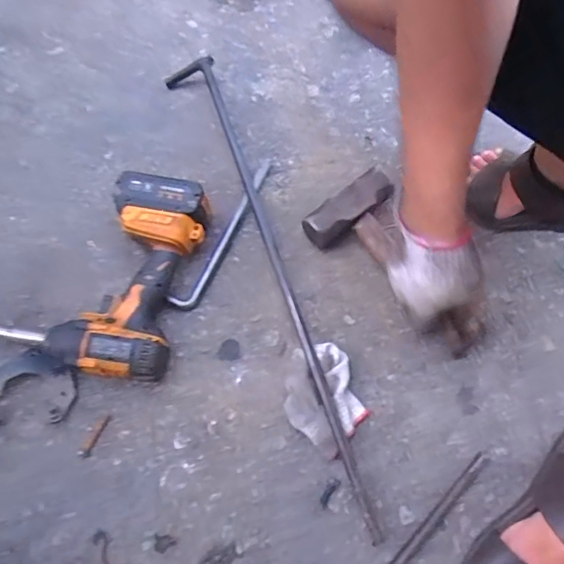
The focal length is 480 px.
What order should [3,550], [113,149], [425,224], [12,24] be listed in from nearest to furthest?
[425,224], [3,550], [113,149], [12,24]

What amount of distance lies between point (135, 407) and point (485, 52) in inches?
19.51

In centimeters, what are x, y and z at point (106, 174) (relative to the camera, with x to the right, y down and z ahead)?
(-24.0, -14.7, 65.3)

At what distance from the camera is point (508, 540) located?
49.8cm

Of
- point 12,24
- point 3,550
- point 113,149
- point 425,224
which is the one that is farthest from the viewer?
point 12,24

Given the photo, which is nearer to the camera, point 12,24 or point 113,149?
point 113,149

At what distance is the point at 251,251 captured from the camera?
628 mm

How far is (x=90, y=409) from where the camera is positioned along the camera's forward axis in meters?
0.557

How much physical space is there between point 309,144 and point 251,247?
0.177 m

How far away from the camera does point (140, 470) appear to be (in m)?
0.543

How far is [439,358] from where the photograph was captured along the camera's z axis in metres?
0.590

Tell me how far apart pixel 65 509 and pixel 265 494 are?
0.221 m

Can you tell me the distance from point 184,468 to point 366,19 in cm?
49.8

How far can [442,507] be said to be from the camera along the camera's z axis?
0.537 m

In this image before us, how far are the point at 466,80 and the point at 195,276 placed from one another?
392 millimetres

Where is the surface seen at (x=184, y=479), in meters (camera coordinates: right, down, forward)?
(-0.111, 0.225, 0.542)

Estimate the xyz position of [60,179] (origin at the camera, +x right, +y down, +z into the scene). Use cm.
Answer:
(-30.5, -14.1, 65.5)

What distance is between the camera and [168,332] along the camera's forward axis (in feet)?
1.927

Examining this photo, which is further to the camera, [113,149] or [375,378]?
[113,149]

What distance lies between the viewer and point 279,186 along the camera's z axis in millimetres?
654

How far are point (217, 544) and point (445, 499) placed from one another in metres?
0.259

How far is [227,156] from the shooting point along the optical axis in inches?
26.27

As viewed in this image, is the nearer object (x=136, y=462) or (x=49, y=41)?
(x=136, y=462)
